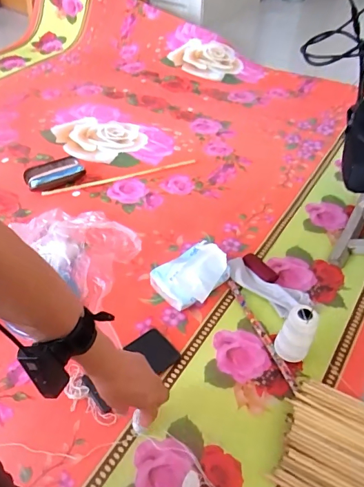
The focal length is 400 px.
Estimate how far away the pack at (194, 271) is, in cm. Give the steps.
Edges: (158, 293), (226, 254)
Physical span ~ 16.3 cm
Apparent span = sqrt((226 - 158)**2 + (293 - 254)**2) = 78 px
Depth = focal length * physical span / apparent span = 400 * 16.3 / 78 = 83.6 cm
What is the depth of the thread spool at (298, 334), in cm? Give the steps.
Edges: (310, 306), (284, 360)
Physical span ~ 10.3 cm
Apparent span = sqrt((310 - 284)**2 + (360 - 306)**2) = 60 px
Depth = focal length * physical span / apparent span = 400 * 10.3 / 60 = 68.7 cm
